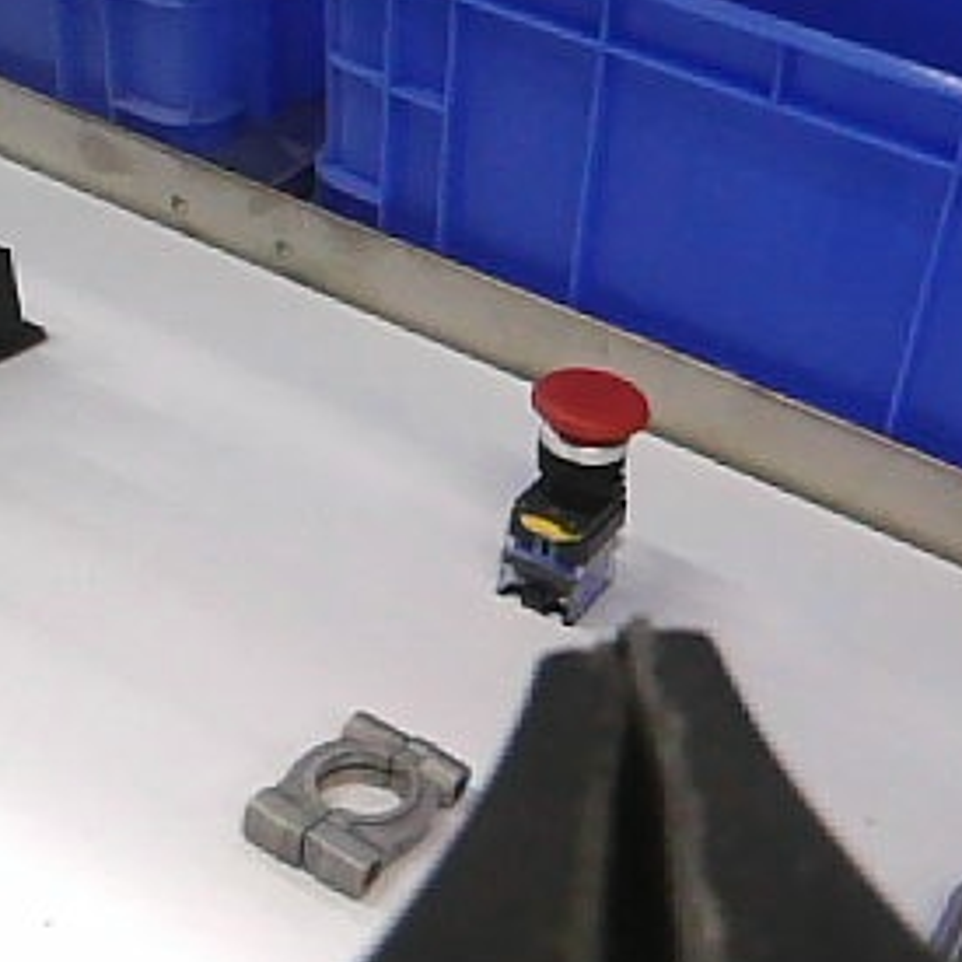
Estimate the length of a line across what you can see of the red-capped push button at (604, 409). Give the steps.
Actual size ≈ 3.8 cm
Endpoints: (532, 399), (649, 416)
Size in the image = √((649 - 532)² + (416 - 399)²) = 118 px
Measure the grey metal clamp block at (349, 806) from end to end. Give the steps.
Actual size ≈ 4.9 cm
Endpoints: (292, 863), (416, 740)
Size in the image = √((416 - 292)² + (863 - 740)²) = 175 px
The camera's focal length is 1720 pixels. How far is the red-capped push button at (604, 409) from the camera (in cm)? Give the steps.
Depth = focal length · actual size / size in the image = 1720 · 3.8 / 118 = 55.4 cm
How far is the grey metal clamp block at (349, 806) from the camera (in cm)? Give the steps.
Depth = focal length · actual size / size in the image = 1720 · 4.9 / 175 = 48.2 cm
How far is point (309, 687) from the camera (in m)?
0.52
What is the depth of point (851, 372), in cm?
64.3
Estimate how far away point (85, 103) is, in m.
0.78
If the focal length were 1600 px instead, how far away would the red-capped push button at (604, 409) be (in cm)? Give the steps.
Depth = focal length · actual size / size in the image = 1600 · 3.8 / 118 = 51.5 cm
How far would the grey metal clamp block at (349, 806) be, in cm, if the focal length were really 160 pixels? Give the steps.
Depth = focal length · actual size / size in the image = 160 · 4.9 / 175 = 4.5 cm
